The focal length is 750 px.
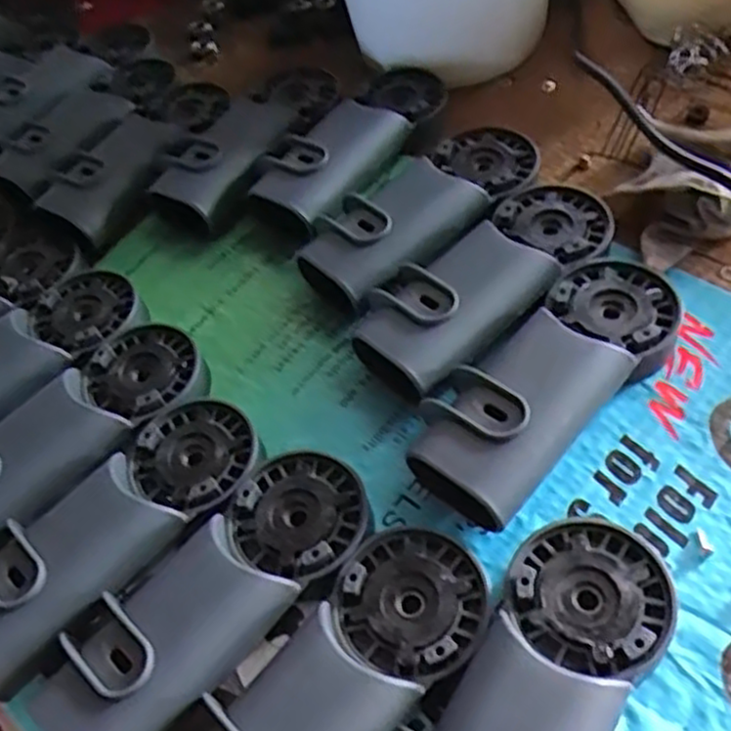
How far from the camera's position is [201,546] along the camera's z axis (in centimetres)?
32.5

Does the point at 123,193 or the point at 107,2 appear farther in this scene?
the point at 107,2

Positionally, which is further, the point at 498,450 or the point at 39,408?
the point at 39,408

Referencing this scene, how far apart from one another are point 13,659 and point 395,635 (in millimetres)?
163

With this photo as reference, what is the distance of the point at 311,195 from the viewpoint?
1.469 feet

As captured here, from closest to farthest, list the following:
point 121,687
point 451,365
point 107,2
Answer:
point 121,687 < point 451,365 < point 107,2

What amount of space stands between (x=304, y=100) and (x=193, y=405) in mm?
252

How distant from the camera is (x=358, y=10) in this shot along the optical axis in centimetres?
54.2

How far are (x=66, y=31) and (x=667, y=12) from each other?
0.492 m

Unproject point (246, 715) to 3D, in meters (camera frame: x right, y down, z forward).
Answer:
(-0.045, 0.132, 0.282)

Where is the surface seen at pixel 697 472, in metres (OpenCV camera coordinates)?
(0.152, 0.049, 0.342)

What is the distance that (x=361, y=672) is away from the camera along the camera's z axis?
0.925 ft

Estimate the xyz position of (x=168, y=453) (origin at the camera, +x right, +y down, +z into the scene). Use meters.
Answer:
(-0.099, 0.045, 0.376)

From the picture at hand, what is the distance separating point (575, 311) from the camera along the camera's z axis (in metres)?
0.381

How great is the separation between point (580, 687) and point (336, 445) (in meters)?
0.168

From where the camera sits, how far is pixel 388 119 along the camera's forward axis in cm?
48.4

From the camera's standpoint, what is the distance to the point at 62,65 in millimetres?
527

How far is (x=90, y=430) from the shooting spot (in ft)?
1.234

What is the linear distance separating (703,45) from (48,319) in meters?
0.452

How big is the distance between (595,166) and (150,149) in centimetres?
29.4

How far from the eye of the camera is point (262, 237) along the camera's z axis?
0.471 metres

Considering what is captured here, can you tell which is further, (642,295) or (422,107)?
(422,107)

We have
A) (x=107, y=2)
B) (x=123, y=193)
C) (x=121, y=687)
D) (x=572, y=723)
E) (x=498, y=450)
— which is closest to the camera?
(x=572, y=723)
